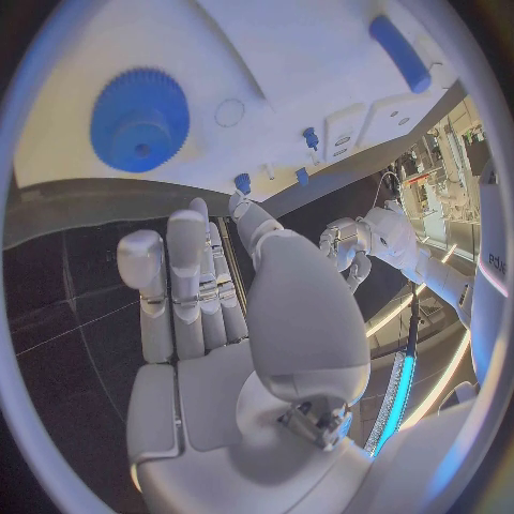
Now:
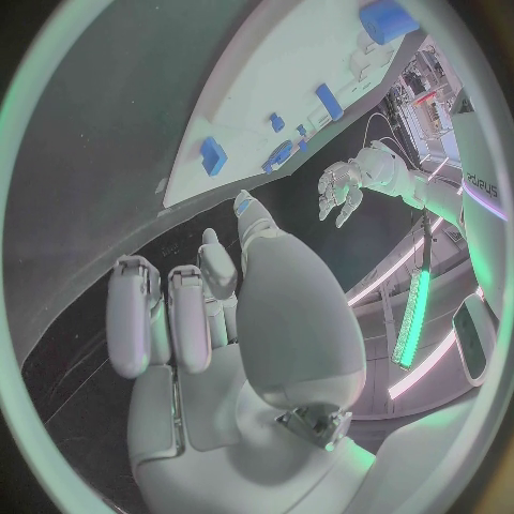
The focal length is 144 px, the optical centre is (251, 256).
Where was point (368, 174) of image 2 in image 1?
[383, 239]
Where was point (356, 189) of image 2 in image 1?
[363, 255]
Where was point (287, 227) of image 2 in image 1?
hidden
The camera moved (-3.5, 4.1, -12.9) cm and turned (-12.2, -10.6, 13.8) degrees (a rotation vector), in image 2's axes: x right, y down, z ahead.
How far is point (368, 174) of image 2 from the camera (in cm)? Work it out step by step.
Match in image 1: (383, 239)
Lens distortion: too large to triangulate
Estimated depth ~ 27.9 cm
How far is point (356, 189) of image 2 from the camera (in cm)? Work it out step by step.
Match in image 1: (363, 255)
Lens distortion: too large to triangulate
Estimated depth ~ 30.1 cm
